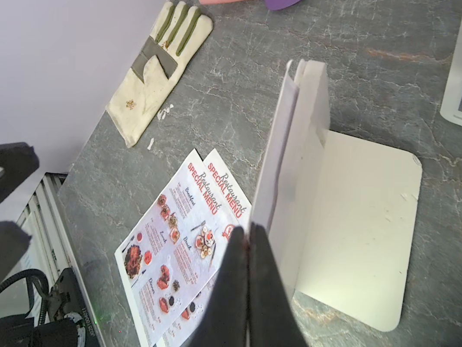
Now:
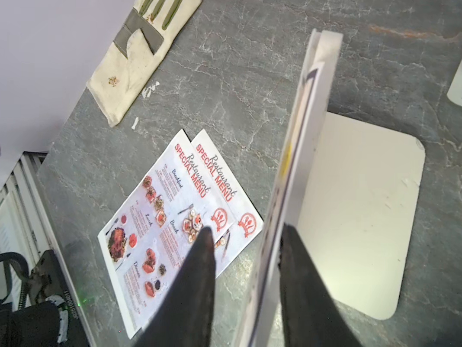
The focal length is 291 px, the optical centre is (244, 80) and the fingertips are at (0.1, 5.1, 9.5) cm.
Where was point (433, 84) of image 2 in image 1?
[427, 103]
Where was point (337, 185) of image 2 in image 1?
[340, 200]
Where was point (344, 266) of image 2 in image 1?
[348, 279]
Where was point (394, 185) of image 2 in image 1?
[394, 199]
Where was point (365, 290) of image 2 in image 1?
[369, 303]
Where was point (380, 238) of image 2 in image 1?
[382, 251]
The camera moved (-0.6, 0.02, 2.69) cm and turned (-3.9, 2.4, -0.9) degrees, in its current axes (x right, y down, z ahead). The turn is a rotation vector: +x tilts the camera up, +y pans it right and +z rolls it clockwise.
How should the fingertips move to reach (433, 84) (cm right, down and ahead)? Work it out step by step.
Same point in image 1: (427, 103)
Lens distortion: small
Without the rotation = (427, 103) rotated by (3.9, -2.4, 0.9) degrees = (410, 86)
Parallax in x = 410 - 433 = -23 px
Pixels from centre = 410 - 244 = 166 px
Depth = (focal length × move right - pixels from centre × move ahead) / parallax = (291 × (-0.6) - 166 × 2.69) / (-23) = (-174.6 - 446.54) / (-23) = -621.14 / (-23) = 27.0 cm
Right of the camera = (x - centre x) × depth / focal length = (433 - 244) × 27.0 / 291 = 17.5 cm
Down from the camera = (y - centre y) × depth / focal length = (84 - 80) × 27.0 / 291 = 0.4 cm
Offset = (right, down, depth) - fingertips = (17.5, 0.4, 27.0) - (0.1, 5.1, 9.5) = (17.4, -4.7, 17.5) cm
Between the fingers? no
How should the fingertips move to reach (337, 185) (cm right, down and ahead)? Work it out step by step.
Same point in image 1: (340, 200)
Lens distortion: small
Without the rotation = (340, 200) rotated by (3.9, -2.4, 0.9) degrees = (323, 177)
Parallax in x = 323 - 337 = -14 px
Pixels from centre = 323 - 244 = 79 px
Depth = (focal length × move right - pixels from centre × move ahead) / parallax = (291 × (-0.6) - 79 × 2.69) / (-14) = (-174.6 - 212.51) / (-14) = -387.11 / (-14) = 27.7 cm
Right of the camera ≈ 8.9 cm
Down from the camera ≈ 9.3 cm
Offset = (right, down, depth) - fingertips = (8.9, 9.3, 27.7) - (0.1, 5.1, 9.5) = (8.8, 4.2, 18.2) cm
Between the fingers? no
